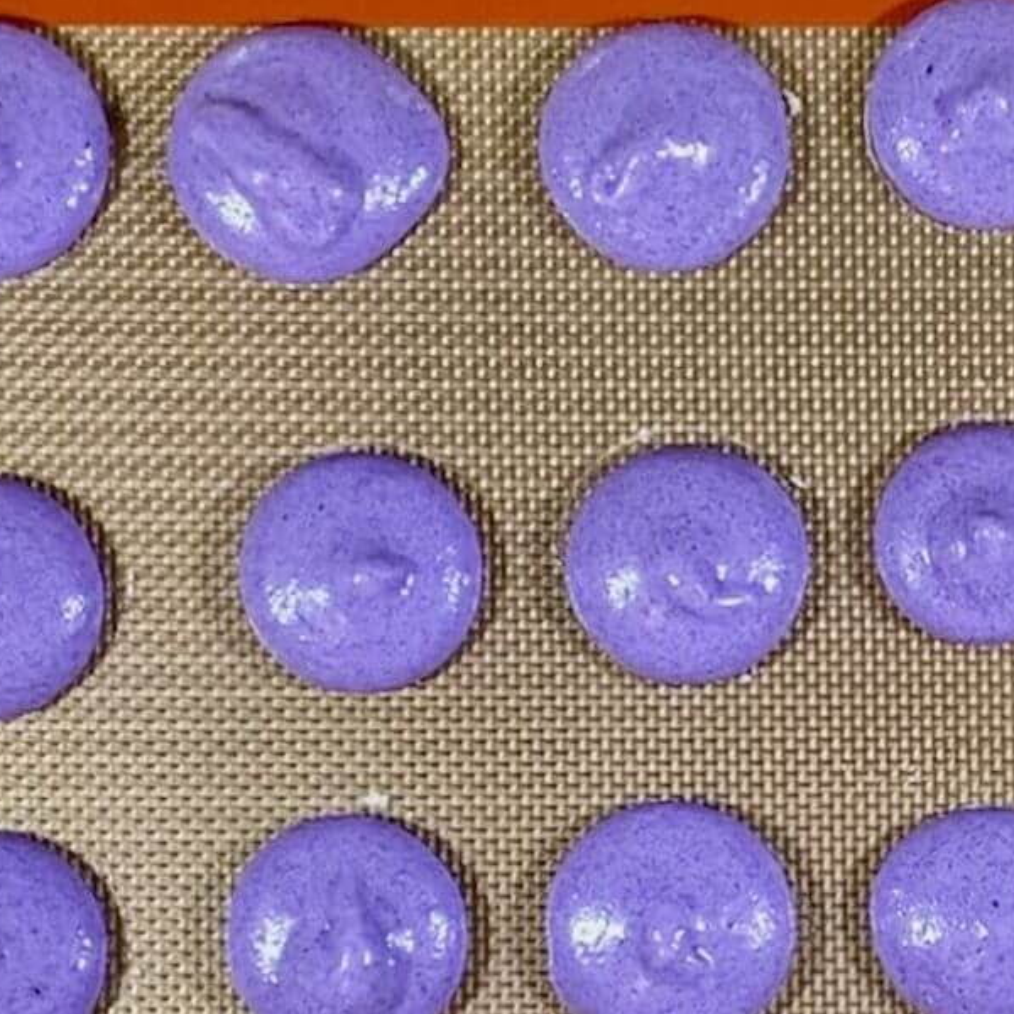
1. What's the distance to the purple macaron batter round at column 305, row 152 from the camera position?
From the viewpoint of this photo, the purple macaron batter round at column 305, row 152 is 45.1 centimetres away.
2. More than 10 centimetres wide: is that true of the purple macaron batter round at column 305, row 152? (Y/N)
N
